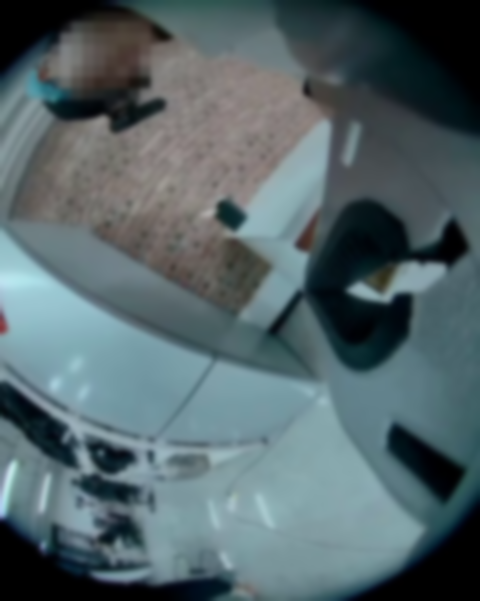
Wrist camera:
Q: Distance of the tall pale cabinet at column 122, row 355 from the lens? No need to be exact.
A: about 26 cm
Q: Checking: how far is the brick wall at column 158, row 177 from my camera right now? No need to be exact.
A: about 59 cm
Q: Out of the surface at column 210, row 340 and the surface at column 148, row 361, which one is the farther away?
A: the surface at column 210, row 340
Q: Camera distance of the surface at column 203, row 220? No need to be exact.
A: about 75 cm
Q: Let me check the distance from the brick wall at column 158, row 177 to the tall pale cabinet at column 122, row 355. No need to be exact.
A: about 88 cm
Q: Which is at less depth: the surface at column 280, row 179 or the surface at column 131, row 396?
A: the surface at column 131, row 396
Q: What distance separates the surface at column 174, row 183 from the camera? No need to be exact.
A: about 63 cm
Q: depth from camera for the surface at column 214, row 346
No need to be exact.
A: about 39 cm
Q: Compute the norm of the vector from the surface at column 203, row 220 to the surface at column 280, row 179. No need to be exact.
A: about 46 cm
